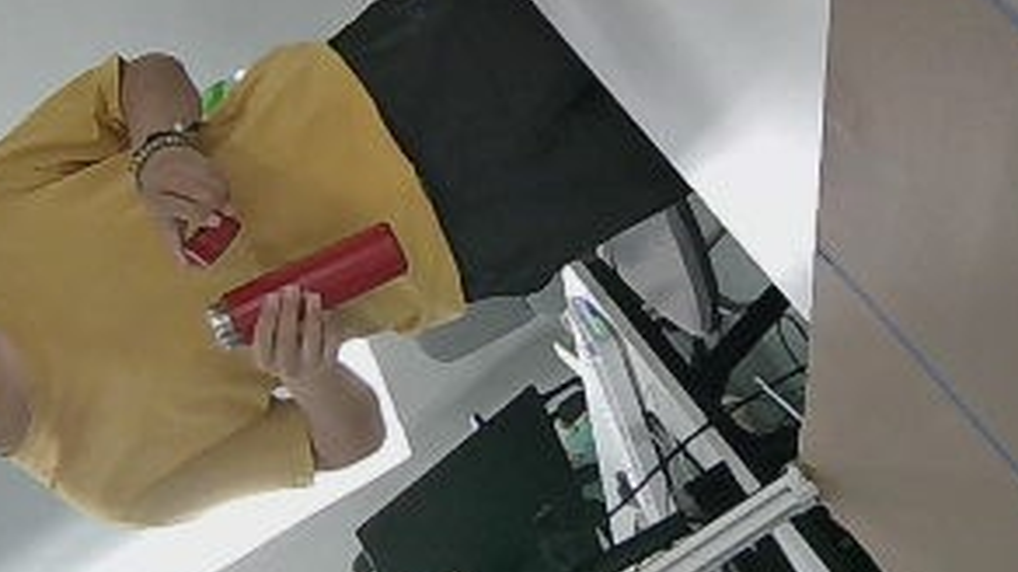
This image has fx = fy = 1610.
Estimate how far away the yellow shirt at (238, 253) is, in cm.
182.6
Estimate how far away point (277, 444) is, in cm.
194.9
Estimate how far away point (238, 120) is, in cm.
195.8
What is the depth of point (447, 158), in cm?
197.2
